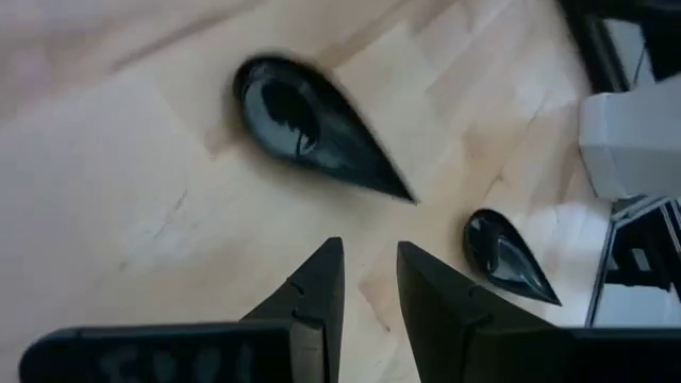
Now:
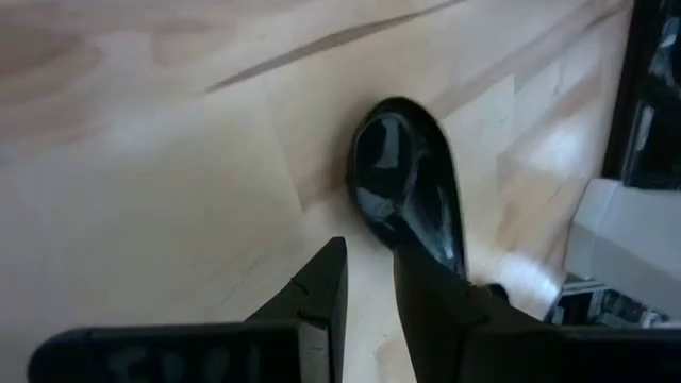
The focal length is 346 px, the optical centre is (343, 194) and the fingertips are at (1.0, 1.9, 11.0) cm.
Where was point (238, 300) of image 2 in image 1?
[173, 233]
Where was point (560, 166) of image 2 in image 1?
[524, 95]
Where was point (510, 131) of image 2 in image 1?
[429, 66]
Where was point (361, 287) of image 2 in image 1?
[307, 219]
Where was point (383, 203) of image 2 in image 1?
[297, 144]
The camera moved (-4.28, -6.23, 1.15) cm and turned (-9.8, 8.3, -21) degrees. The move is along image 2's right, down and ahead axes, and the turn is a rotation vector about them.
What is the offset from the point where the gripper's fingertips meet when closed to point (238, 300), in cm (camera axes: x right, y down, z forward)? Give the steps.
Match in image 1: (173, 233)
Lens distortion: small
Without the rotation = (173, 233) rotated by (9.8, -8.3, 21) degrees = (112, 96)
Shift in y = 96 - 300 = -204 px
Pixels from centre = 96 - 194 = -98 px
Depth = (focal length * move down - pixels from centre * move ahead) / shift = (346 * (-6.23) - (-98) * 1.15) / (-204) = (-2155.58 - (-112.7)) / (-204) = -2042.88 / (-204) = 10.0 cm
Right of the camera = (x - centre x) * depth / focal length = (238 - 343) * 10.0 / 346 = -3.0 cm
Down from the camera = (y - centre y) * depth / focal length = (300 - 194) * 10.0 / 346 = 3.1 cm
Offset = (right, down, depth) - fingertips = (-3.0, 3.1, 10.0) - (1.0, 1.9, 11.0) = (-4.0, 1.2, -1.0) cm
Between the fingers? maybe
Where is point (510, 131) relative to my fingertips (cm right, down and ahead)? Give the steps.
Match in image 1: (429, 66)
Lens distortion: small
Without the rotation = (429, 66) rotated by (9.8, -8.3, 21) degrees = (435, 34)
Shift in y = 34 - 131 = -97 px
Pixels from centre = 34 - 194 = -160 px
Depth = (focal length * move down - pixels from centre * move ahead) / shift = (346 * (-6.23) - (-160) * 1.15) / (-97) = (-2155.58 - (-184)) / (-97) = -1971.58 / (-97) = 20.3 cm
Right of the camera = (x - centre x) * depth / focal length = (510 - 343) * 20.3 / 346 = 9.8 cm
Down from the camera = (y - centre y) * depth / focal length = (131 - 194) * 20.3 / 346 = -3.7 cm
Offset = (right, down, depth) - fingertips = (9.8, -3.7, 20.3) - (1.0, 1.9, 11.0) = (8.8, -5.6, 9.3) cm
Between the fingers? no
